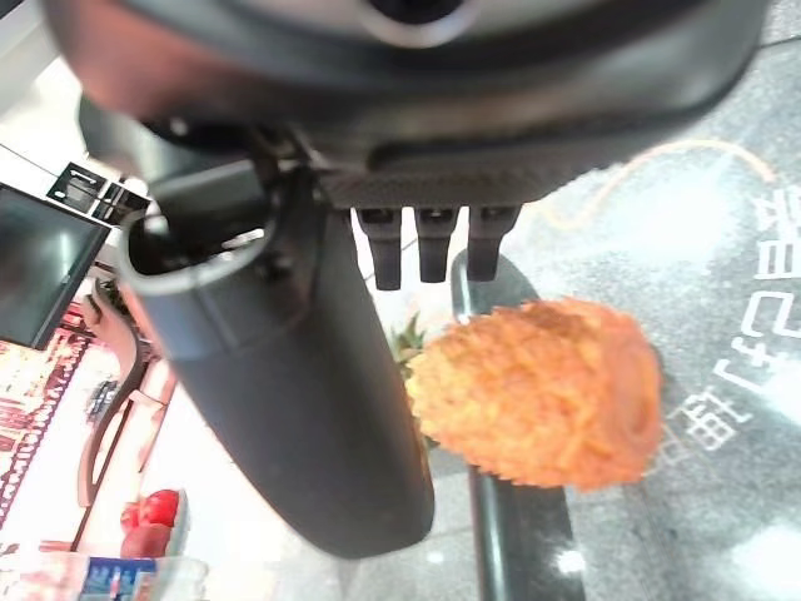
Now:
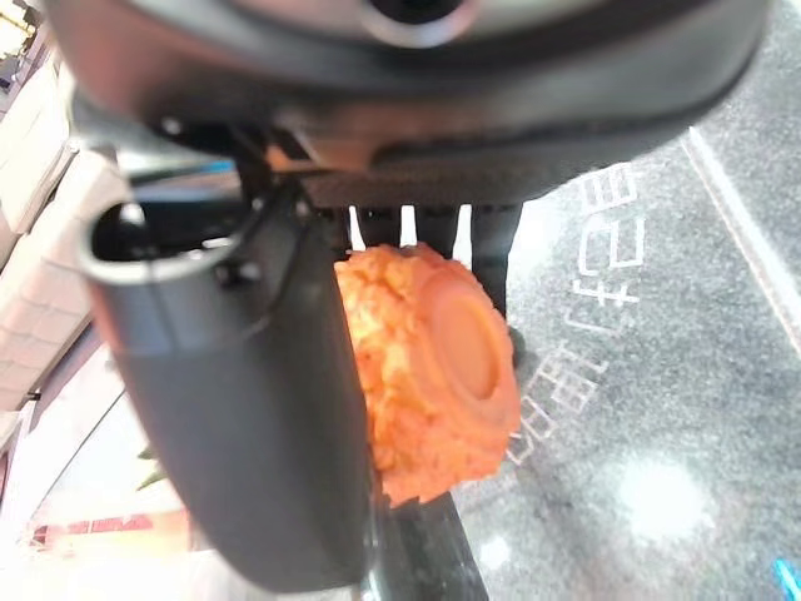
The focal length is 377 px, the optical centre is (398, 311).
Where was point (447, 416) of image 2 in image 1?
[600, 439]
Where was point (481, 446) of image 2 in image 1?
[622, 467]
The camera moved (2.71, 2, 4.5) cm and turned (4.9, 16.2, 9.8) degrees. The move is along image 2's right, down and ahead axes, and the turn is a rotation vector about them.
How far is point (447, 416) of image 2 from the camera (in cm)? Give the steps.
In image 1: (600, 439)
Lens distortion: small
With the camera's turn undone = (600, 439) rotated by (-4.9, -16.2, -9.8) degrees = (501, 435)
Parallax in x = 501 - 447 = 54 px
Pixels from centre = 501 - 398 = 103 px
Depth = (focal length · move right - pixels from centre · move ahead) / parallax = (377 · 2.71 - 103 · 4.5) / 54 = (1021.67 - 463.5) / 54 = 558.17 / 54 = 10.3 cm
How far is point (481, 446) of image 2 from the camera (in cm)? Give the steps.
In image 1: (622, 467)
Lens distortion: small
With the camera's turn undone = (622, 467) rotated by (-4.9, -16.2, -9.8) degrees = (523, 455)
Parallax in x = 523 - 481 = 42 px
Pixels from centre = 523 - 398 = 125 px
Depth = (focal length · move right - pixels from centre · move ahead) / parallax = (377 · 2.71 - 125 · 4.5) / 42 = (1021.67 - 562.5) / 42 = 459.17 / 42 = 10.9 cm
